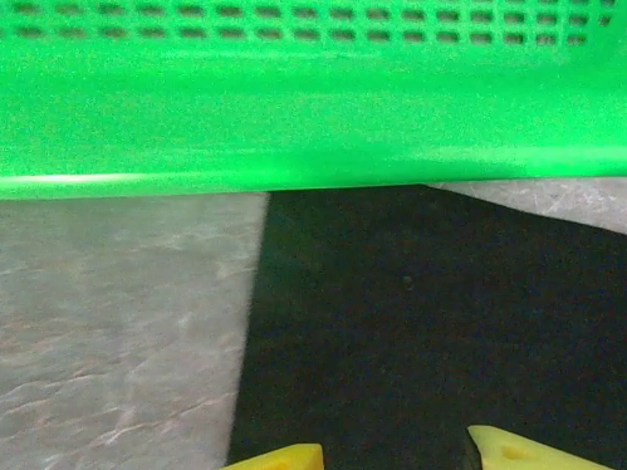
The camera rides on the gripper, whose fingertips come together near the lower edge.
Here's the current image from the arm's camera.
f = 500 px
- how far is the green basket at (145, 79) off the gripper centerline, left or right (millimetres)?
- Left 78 mm.
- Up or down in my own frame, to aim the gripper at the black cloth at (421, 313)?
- Down.
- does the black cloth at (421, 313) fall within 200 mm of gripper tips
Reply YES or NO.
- YES.
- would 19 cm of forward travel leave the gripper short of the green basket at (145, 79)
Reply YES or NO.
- NO.
